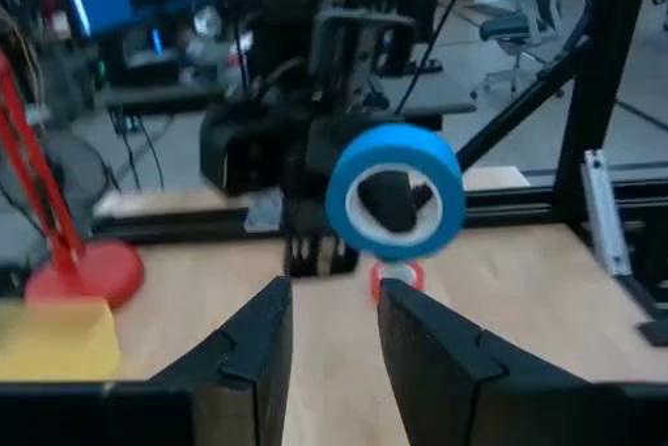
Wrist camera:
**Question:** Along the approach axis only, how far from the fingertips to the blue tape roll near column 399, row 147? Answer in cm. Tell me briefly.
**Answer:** Approx. 7.8 centimetres.

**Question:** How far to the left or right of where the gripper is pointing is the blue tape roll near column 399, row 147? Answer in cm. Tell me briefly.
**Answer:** 3.3 centimetres to the right.

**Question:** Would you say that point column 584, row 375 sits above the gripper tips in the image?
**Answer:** No.

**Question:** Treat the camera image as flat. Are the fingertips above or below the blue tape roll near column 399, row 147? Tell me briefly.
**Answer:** In the camera image, the fingertips are below the blue tape roll near column 399, row 147.

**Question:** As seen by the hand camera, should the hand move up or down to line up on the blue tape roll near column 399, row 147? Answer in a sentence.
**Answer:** Go up to aim at the blue tape roll near column 399, row 147.

